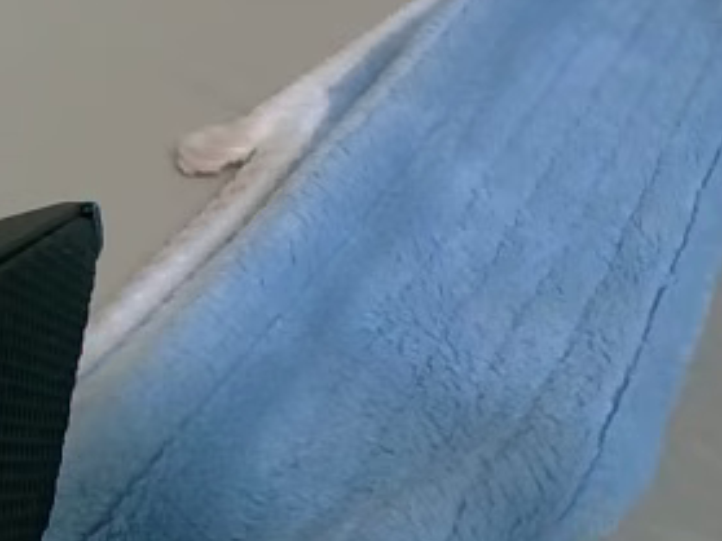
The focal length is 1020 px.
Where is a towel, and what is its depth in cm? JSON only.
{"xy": [337, 469], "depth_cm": 16.9}
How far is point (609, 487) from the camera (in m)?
0.176
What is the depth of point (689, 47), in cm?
29.2
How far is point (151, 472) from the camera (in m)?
0.159
